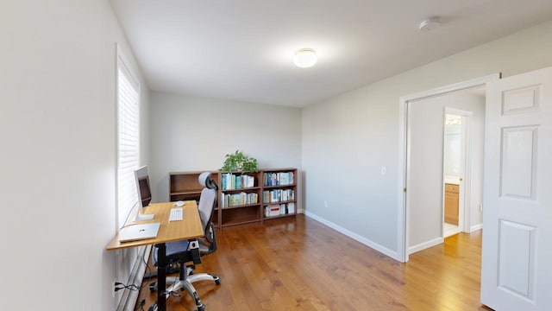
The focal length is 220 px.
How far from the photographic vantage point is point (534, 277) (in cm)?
170

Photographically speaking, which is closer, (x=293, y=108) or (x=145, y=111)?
(x=145, y=111)

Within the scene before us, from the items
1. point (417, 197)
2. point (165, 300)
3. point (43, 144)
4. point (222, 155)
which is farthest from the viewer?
point (222, 155)

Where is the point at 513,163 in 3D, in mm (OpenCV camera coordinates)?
(1978, 68, 1820)

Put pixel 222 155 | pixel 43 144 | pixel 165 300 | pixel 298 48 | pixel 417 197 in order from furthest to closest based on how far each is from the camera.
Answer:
pixel 222 155 > pixel 417 197 > pixel 298 48 > pixel 165 300 > pixel 43 144

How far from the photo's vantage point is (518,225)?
1793 mm

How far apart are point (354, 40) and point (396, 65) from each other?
0.88m

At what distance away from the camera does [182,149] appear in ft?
12.8

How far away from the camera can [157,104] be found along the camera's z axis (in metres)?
3.74

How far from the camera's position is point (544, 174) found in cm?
166

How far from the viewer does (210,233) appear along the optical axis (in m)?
2.15

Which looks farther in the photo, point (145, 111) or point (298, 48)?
point (145, 111)

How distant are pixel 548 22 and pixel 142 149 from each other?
4161 mm

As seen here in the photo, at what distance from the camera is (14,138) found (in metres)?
0.65

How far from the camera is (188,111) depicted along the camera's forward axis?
12.9ft

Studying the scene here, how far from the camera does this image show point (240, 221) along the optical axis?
4172mm

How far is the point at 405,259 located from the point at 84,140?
3429 millimetres

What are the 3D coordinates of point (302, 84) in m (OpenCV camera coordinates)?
(0.39, -1.05, 3.24)

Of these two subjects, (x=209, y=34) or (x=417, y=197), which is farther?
(x=417, y=197)

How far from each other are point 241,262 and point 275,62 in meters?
2.45

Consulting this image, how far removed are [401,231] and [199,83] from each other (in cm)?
343

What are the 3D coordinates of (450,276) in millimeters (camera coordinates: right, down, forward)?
(1986, 1368, 2486)

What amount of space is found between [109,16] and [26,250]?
1.55 metres
